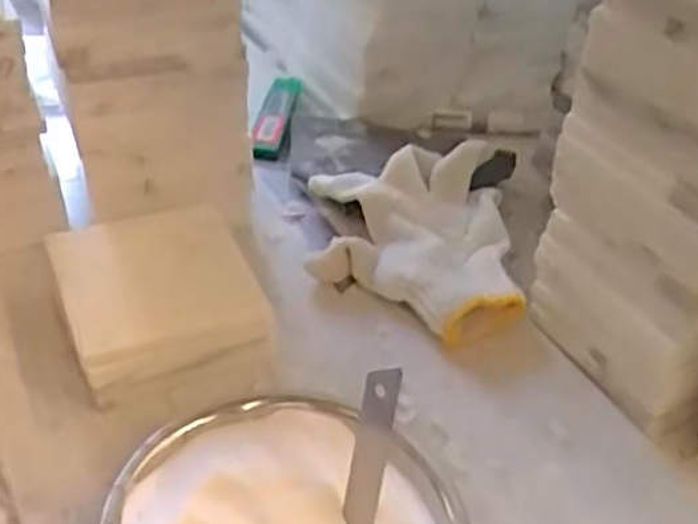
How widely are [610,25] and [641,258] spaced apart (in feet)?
0.39

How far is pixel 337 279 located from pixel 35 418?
195 mm

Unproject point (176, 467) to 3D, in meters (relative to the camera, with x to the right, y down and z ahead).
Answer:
(-0.077, 0.092, 0.396)

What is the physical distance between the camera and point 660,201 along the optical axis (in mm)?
425

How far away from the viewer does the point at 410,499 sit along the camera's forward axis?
393mm

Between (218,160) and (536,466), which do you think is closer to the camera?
(536,466)

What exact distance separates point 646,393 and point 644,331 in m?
0.04

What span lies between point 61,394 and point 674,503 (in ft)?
1.06

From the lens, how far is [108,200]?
0.52 m

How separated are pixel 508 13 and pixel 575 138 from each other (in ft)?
0.92

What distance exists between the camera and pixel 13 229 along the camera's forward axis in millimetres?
545

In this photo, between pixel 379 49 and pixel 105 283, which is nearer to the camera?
pixel 105 283

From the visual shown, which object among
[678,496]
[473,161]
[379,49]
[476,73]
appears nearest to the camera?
[678,496]

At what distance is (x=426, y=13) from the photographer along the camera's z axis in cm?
66.6

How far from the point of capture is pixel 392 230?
1.840 ft

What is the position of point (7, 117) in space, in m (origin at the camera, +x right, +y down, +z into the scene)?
(-0.189, -0.080, 0.488)

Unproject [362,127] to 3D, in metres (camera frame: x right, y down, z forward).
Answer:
(0.010, -0.102, 0.676)

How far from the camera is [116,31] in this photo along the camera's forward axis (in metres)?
0.46

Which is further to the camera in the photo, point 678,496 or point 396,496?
point 678,496

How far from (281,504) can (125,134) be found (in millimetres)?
236

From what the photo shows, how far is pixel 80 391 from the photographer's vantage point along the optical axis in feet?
1.57

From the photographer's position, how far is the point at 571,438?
47.8 centimetres

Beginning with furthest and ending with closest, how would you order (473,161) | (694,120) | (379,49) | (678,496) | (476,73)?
(476,73) > (379,49) > (473,161) > (678,496) > (694,120)
